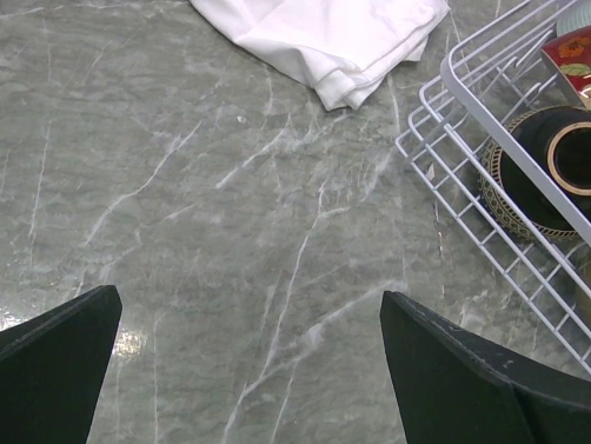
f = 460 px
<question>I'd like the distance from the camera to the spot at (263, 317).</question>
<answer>roughly 32.2cm</answer>
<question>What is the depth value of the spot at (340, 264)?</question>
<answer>roughly 36.0cm</answer>
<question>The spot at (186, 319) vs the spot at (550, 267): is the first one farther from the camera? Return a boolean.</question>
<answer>false</answer>
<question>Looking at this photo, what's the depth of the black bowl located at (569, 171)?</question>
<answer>roughly 34.3cm</answer>
